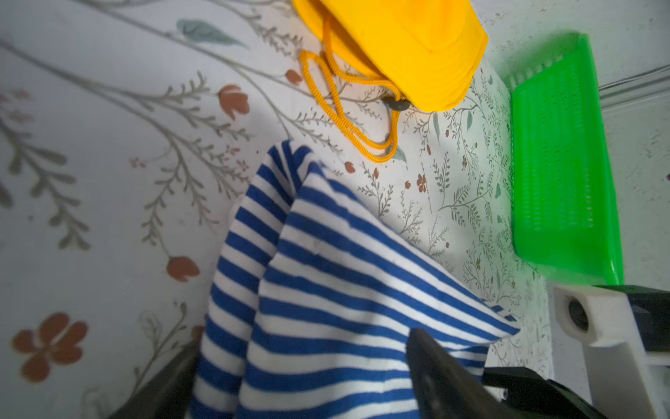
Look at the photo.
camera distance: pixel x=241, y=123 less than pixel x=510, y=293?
Yes.
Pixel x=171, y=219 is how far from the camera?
87 mm.
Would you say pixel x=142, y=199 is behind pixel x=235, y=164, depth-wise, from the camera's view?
No.
